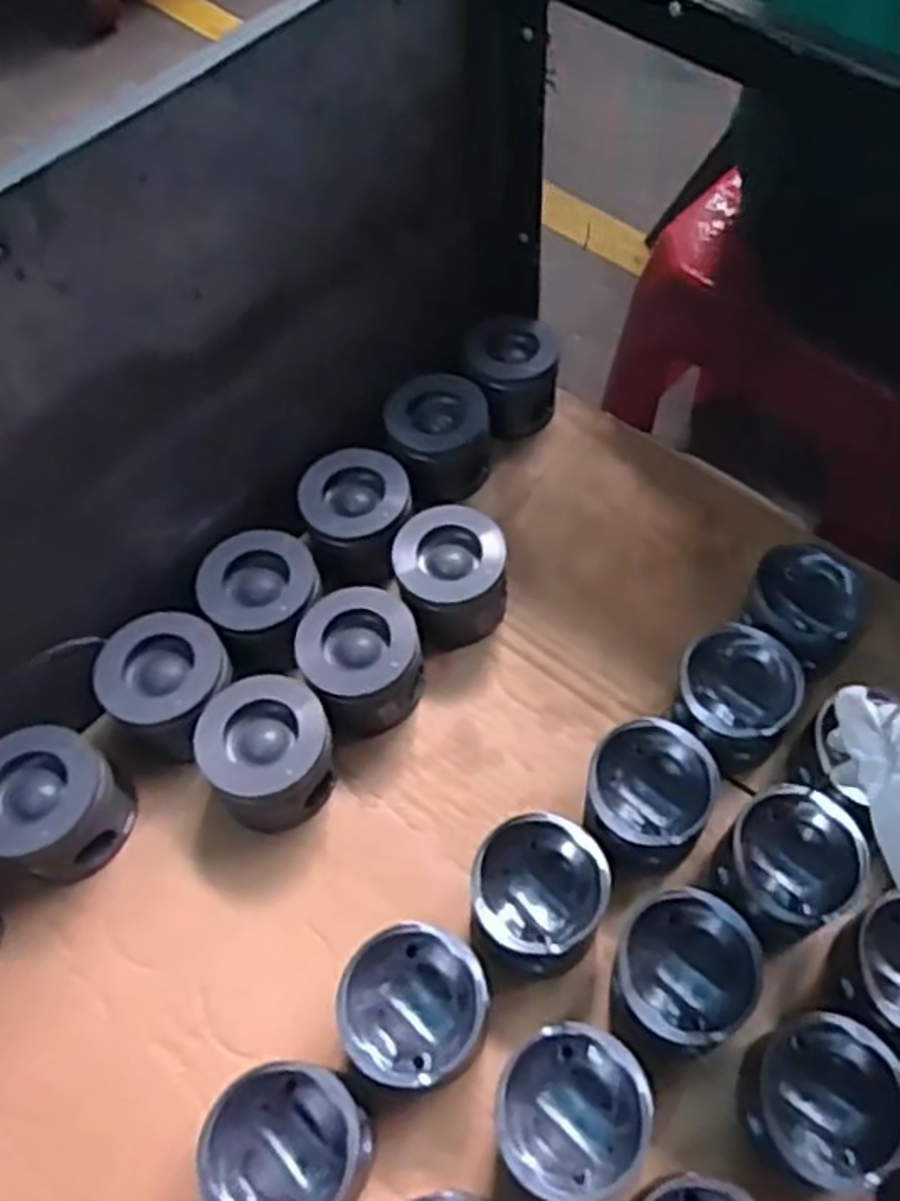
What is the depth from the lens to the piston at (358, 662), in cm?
71.8
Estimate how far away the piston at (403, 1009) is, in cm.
59.5
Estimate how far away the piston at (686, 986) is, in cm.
61.1
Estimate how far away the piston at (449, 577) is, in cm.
75.6
